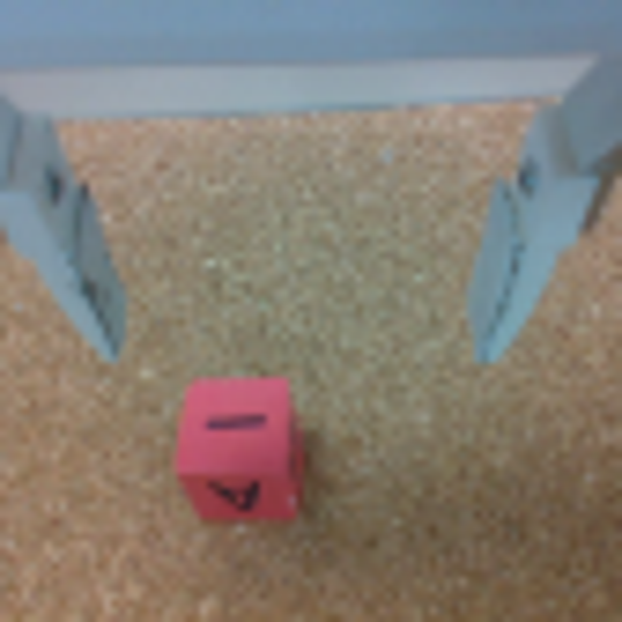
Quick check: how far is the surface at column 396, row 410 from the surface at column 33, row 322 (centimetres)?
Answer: 15.8 cm
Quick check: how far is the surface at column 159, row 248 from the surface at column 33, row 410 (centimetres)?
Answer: 9.0 cm
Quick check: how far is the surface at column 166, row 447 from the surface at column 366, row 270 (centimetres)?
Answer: 11.0 cm
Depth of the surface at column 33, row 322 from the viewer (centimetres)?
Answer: 32.9 cm
